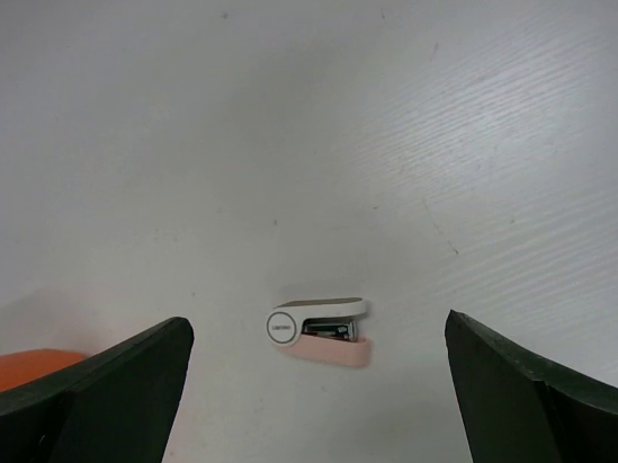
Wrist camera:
Operator: In gripper-forward terms, how far away is the sharpener at pixel (318,331) from the tips? Answer in centimeters. A rough figure will do. Spell it out.
Robot: seven centimetres
Operator: Does the extended centerline of the gripper come within 5 centimetres of the sharpener at pixel (318,331)?
Robot: no
